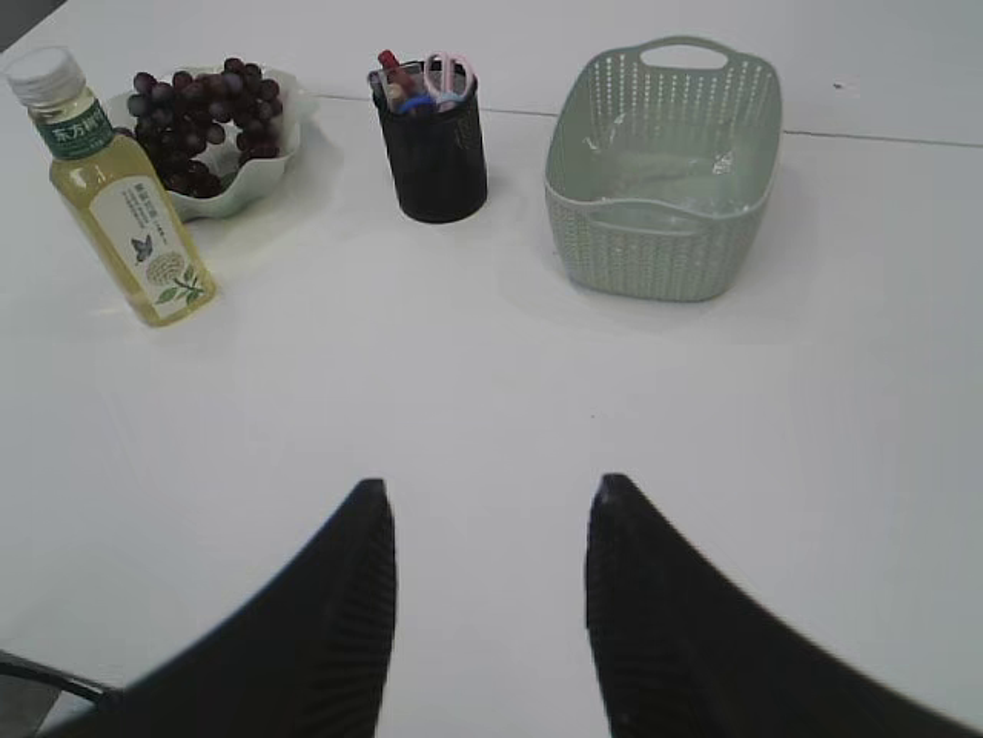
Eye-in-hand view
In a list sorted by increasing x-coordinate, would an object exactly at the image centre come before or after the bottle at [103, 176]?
after

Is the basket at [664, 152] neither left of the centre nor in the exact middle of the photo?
yes

